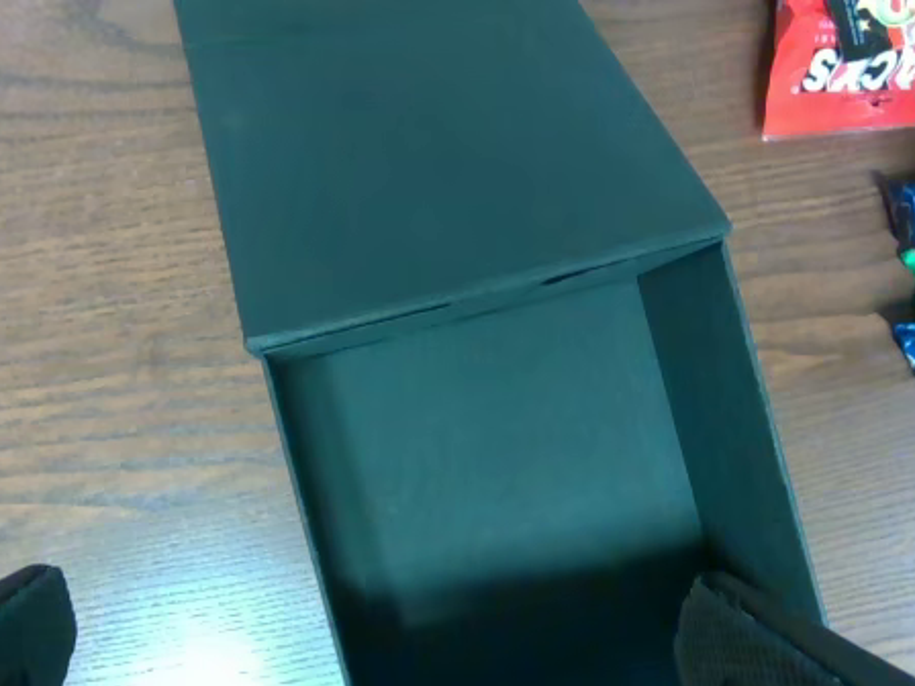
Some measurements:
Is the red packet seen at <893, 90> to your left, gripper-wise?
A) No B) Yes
A)
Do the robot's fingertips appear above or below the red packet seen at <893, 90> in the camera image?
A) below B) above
A)
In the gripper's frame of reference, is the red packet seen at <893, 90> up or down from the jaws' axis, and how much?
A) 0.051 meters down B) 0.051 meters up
B)
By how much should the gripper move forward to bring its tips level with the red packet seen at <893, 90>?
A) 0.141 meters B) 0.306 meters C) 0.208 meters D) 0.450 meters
B)
